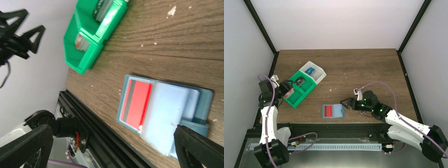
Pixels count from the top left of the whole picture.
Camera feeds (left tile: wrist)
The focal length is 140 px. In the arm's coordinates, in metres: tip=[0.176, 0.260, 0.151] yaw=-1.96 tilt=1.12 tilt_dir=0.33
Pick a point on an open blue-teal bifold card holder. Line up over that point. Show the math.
Open blue-teal bifold card holder: pixel (164, 116)
Where the gripper would land: (195, 130)
Gap right in the picture ≈ -0.038 m
Gap up in the picture ≈ 0.020 m
Picture right, in the arm's axes = (cos(yaw), sin(yaw)) = (cos(-1.96), sin(-1.96)) = (-0.379, -0.925)
Picture up, in the arm's axes = (-sin(yaw), cos(yaw)) = (0.925, -0.379)
Move = gap right × picture right + gap up × picture up = -0.038 × (-0.379, -0.925) + 0.020 × (0.925, -0.379) = (0.033, 0.028) m
Goal = tip + move = (0.176, 0.260) + (0.033, 0.028) = (0.209, 0.288) m
Distance to move = √(0.033² + 0.028²) = 0.043 m
Lined up already (within 0.02 m)? 0.043 ≥ 0.02, so no
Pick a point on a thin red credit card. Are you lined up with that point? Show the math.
Thin red credit card: pixel (136, 103)
Where the gripper would land: (195, 130)
Gap right in the picture ≈ -0.099 m
Gap up in the picture ≈ 0.048 m
Picture right, in the arm's axes = (cos(yaw), sin(yaw)) = (cos(-1.96), sin(-1.96)) = (-0.379, -0.925)
Picture up, in the arm's axes = (-sin(yaw), cos(yaw)) = (0.925, -0.379)
Move = gap right × picture right + gap up × picture up = -0.099 × (-0.379, -0.925) + 0.048 × (0.925, -0.379) = (0.082, 0.073) m
Goal = tip + move = (0.176, 0.260) + (0.082, 0.073) = (0.258, 0.333) m
Distance to move = √(0.082² + 0.073²) = 0.110 m
Lined up (within 0.02 m)? 0.110 ≥ 0.02, so no
